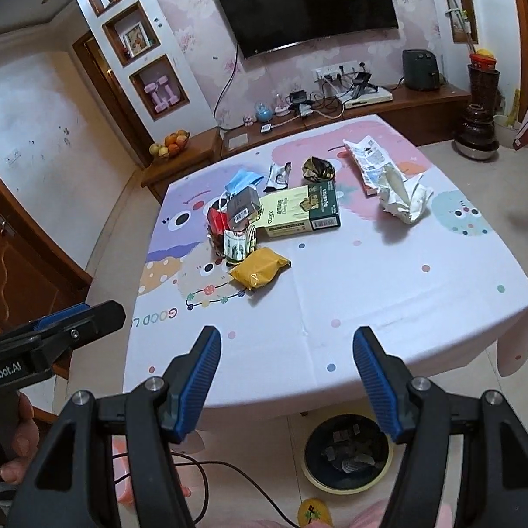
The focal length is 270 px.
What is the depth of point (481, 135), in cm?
122.3
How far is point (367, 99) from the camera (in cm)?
136.0
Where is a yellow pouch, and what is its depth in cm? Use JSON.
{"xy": [262, 264], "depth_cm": 40.0}
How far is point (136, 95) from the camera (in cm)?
128.3
